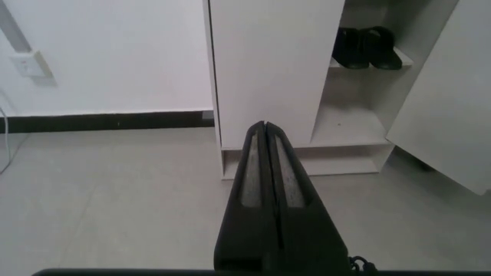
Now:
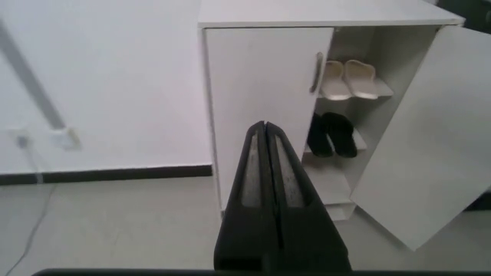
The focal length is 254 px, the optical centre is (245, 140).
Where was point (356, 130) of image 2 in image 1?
[397, 46]
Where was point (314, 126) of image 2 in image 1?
[340, 40]
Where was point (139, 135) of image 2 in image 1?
[122, 64]
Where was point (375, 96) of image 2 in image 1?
out of view
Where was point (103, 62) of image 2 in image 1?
out of view
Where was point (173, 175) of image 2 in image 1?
[166, 125]
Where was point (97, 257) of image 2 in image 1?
[65, 211]
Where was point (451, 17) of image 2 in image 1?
out of view
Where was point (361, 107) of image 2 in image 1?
[403, 15]
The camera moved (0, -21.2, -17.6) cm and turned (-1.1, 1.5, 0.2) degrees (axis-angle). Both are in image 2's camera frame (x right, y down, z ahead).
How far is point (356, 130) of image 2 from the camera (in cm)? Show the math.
In image 1: (397, 46)
Lens distortion: small
Without the rotation = (397, 46) rotated by (1.1, -1.5, -0.2) degrees = (389, 41)
Disparity in y = 41 − 130 = -89 px
Pixels from centre = 41 − 140 = -99 px
Depth = (focal length × move down − pixels from centre × move ahead) ÷ disparity = (254 × (-21.2) − (-99) × (-17.6)) ÷ (-89) = (-5384.8 − 1742.4) ÷ (-89) = -7127.2 ÷ (-89) = 80.1 cm
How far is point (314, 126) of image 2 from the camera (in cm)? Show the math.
In image 1: (340, 40)
Lens distortion: small
Without the rotation = (340, 40) rotated by (1.1, -1.5, -0.2) degrees = (333, 35)
Disparity in y = 35 − 126 = -91 px
Pixels from centre = 35 − 140 = -105 px
Depth = (focal length × move down − pixels from centre × move ahead) ÷ disparity = (254 × (-21.2) − (-105) × (-17.6)) ÷ (-91) = (-5384.8 − 1848) ÷ (-91) = -7232.8 ÷ (-91) = 79.5 cm
